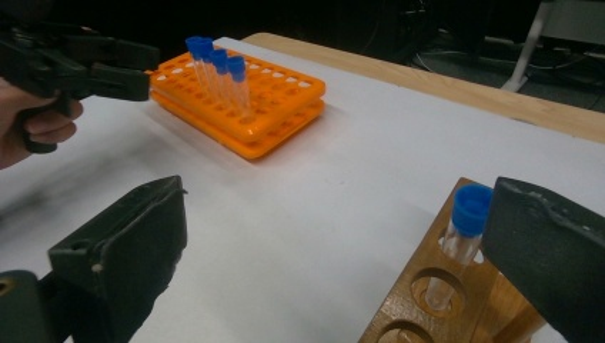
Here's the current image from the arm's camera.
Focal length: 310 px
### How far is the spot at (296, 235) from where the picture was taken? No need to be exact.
27 centimetres.

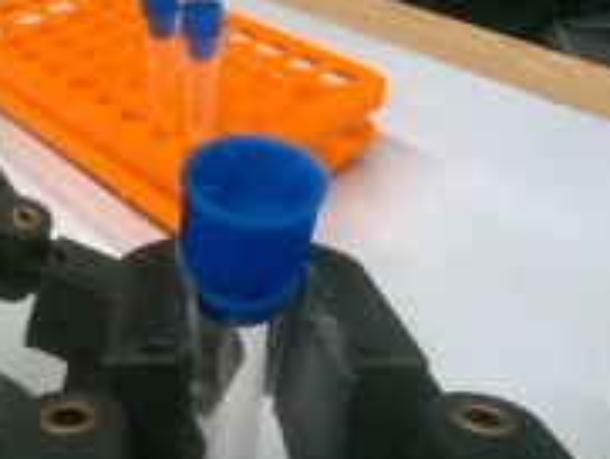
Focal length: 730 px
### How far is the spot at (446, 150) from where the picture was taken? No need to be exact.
41 centimetres.

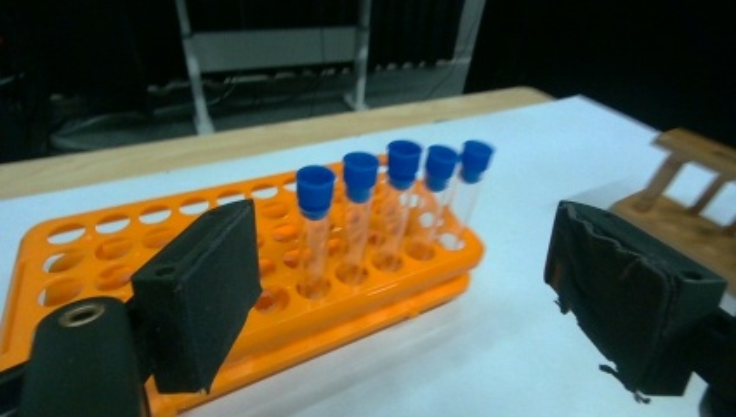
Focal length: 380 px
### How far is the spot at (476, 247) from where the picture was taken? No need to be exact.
23 centimetres.

